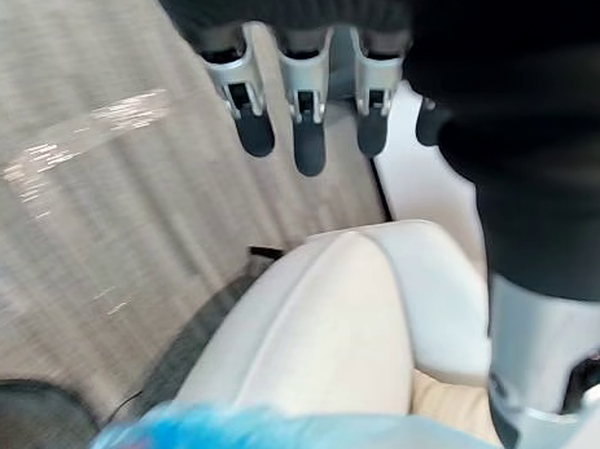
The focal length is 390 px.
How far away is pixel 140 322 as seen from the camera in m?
0.806

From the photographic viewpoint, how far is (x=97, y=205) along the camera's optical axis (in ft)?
2.517

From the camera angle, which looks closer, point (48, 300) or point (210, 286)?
point (48, 300)

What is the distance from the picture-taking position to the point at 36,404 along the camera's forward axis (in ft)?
2.108

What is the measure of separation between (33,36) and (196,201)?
40.6 centimetres

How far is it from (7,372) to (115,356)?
166 millimetres

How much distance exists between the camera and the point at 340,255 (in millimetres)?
802

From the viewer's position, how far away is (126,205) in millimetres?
812

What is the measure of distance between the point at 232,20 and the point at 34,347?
2.405ft

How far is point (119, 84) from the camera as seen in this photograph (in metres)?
0.836

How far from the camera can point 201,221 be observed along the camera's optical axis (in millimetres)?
967

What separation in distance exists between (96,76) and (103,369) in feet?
1.758

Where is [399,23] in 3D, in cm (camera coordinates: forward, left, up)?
(6.5, -1.7, 3.4)

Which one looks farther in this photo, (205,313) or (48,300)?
(205,313)

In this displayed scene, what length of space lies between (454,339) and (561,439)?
88.5cm

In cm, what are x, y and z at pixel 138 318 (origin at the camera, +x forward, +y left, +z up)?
(80.1, 30.9, -18.4)

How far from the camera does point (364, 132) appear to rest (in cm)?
18.7

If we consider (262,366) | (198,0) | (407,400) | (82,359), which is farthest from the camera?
(407,400)

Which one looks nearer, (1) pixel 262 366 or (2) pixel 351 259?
(1) pixel 262 366

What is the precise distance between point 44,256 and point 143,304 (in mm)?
195

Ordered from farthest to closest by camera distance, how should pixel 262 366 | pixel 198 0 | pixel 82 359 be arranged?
pixel 82 359, pixel 262 366, pixel 198 0

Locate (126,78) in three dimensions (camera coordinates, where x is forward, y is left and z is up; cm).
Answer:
(85.0, 34.3, 29.2)

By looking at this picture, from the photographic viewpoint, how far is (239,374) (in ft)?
1.910
